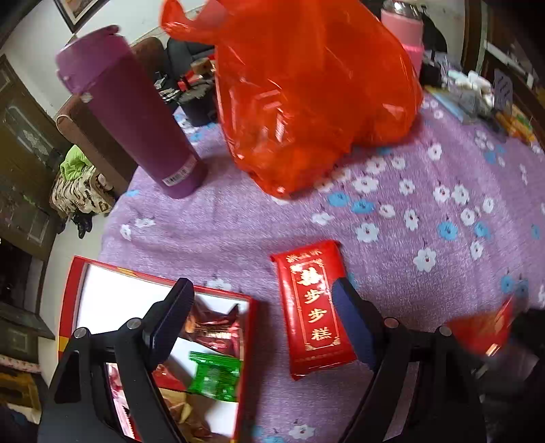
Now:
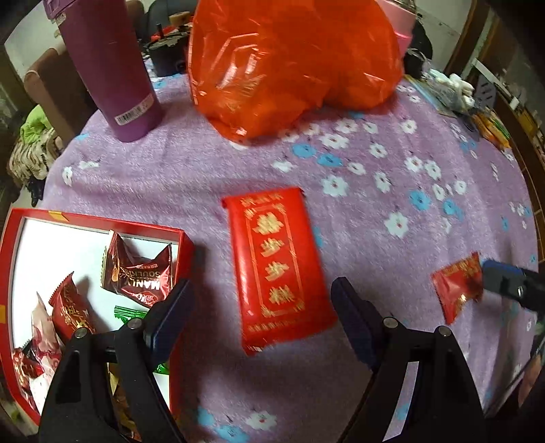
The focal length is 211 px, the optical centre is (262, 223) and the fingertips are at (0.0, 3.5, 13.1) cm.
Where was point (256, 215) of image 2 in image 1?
[299, 270]
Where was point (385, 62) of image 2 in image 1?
[403, 89]
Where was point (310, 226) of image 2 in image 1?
[346, 274]
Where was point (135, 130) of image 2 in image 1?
[183, 189]
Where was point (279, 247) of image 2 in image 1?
[319, 295]
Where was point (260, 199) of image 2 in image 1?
[302, 255]
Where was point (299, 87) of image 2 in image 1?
[327, 138]
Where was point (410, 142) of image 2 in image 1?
[437, 171]
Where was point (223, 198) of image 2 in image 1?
[272, 254]
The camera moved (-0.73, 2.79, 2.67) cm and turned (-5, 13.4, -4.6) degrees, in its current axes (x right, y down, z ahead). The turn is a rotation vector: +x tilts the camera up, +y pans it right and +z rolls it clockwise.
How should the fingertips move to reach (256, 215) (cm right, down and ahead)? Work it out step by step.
Match in image 1: (299, 270)
Lens distortion: small
Corrected for the turn = (299, 270) rotated by (5, -13.4, 4.6) degrees = (246, 251)
Shift in y = 251 - 215 = 36 px
Pixels from centre = 251 - 223 = 28 px
Depth = (focal length × move down - pixels from centre × move ahead) / shift = (211 × 2.79 - 28 × 2.67) / 36 = (588.69 - 74.76) / 36 = 513.93 / 36 = 14.3 cm
Right of the camera = (x - centre x) × depth / focal length = (256 - 262) × 14.3 / 211 = -0.4 cm
Down from the camera = (y - centre y) × depth / focal length = (215 - 223) × 14.3 / 211 = -0.5 cm
Offset = (right, down, depth) - fingertips = (-0.4, -0.5, 14.3) - (0.0, 3.5, 13.1) = (-0.4, -4.0, 1.2) cm
Between the fingers? no
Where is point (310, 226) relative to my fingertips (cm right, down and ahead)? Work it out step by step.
Match in image 1: (346, 274)
Lens distortion: too large to triangulate
Depth by eye ≈ 13.9 cm
Right of the camera = (x - centre x) × depth / focal length = (310 - 262) × 13.9 / 211 = 3.2 cm
Down from the camera = (y - centre y) × depth / focal length = (226 - 223) × 13.9 / 211 = 0.2 cm
Offset = (right, down, depth) - fingertips = (3.2, 0.2, 13.9) - (0.0, 3.5, 13.1) = (3.2, -3.3, 0.8) cm
Between the fingers? no
